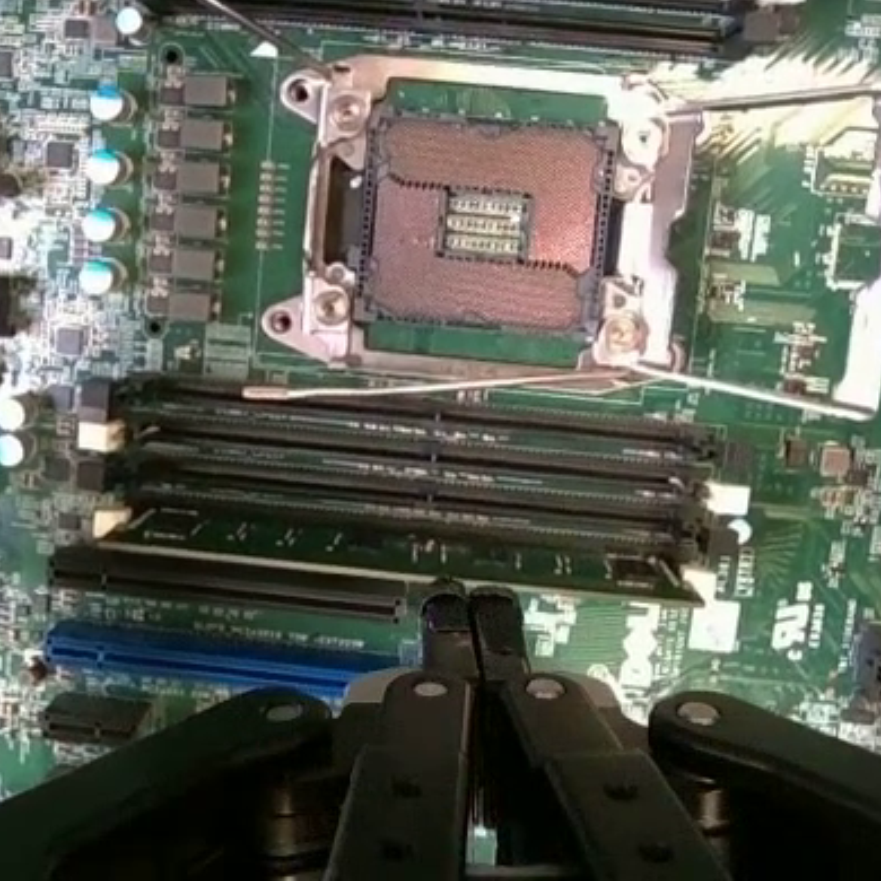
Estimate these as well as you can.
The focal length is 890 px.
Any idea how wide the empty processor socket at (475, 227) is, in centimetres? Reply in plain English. The estimated width of the empty processor socket at (475, 227) is 5.7 cm.
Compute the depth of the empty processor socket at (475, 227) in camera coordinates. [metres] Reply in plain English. The camera sees the empty processor socket at (475, 227) at a depth of 0.215 m.
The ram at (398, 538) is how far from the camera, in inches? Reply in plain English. From where the picture was taken, the ram at (398, 538) is about 8.4 in away.
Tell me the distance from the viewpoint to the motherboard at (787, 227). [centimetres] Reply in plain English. The range from the camera to the motherboard at (787, 227) is 21.2 cm.
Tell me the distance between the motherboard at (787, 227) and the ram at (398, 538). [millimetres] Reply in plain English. The distance of the motherboard at (787, 227) from the ram at (398, 538) is about 119 mm.
